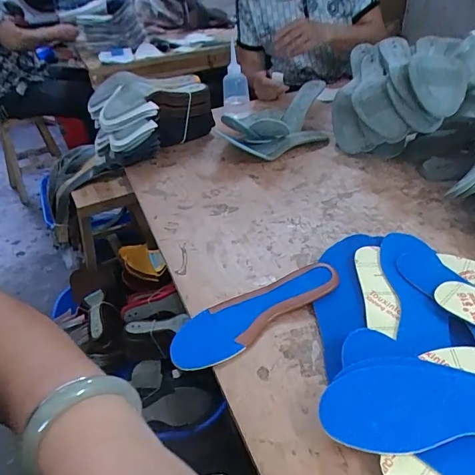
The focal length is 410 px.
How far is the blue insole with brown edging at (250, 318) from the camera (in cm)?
47.9
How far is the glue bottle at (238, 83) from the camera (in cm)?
92.8
